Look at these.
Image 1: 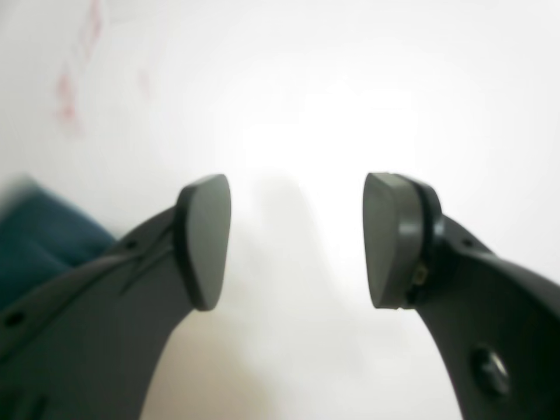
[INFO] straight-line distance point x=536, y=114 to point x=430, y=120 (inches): 2.3
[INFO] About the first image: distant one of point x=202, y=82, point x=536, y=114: point x=202, y=82
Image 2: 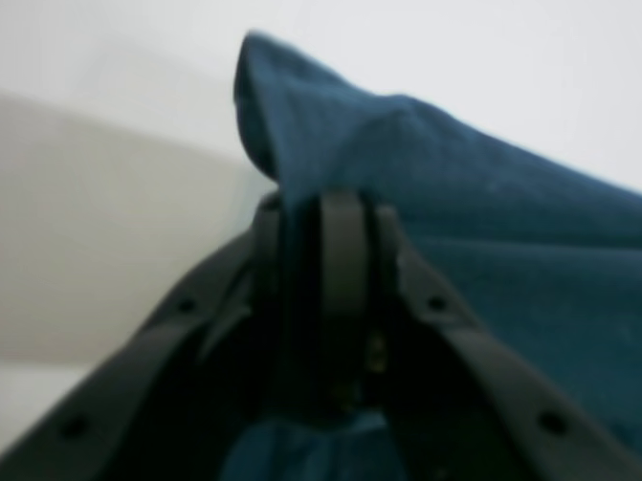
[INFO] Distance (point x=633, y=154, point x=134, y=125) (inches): 7.2
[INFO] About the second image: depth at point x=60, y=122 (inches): 7.5
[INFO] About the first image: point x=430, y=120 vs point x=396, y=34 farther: point x=396, y=34
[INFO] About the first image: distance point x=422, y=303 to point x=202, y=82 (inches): 9.5
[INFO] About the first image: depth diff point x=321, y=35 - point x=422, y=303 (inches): 6.2
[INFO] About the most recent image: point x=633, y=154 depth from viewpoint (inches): 7.6
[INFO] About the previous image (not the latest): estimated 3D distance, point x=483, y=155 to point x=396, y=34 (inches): 4.5
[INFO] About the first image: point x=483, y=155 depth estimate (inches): 6.6
